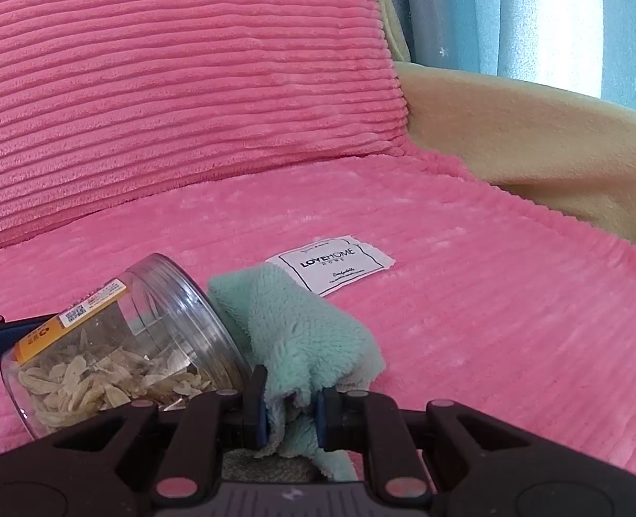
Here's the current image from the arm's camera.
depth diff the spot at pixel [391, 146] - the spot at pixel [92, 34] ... 9.7 inches
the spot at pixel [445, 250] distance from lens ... 13.4 inches
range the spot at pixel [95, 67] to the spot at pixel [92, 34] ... 1.8 inches
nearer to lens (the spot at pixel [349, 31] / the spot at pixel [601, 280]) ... the spot at pixel [601, 280]
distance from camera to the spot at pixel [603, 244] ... 14.6 inches
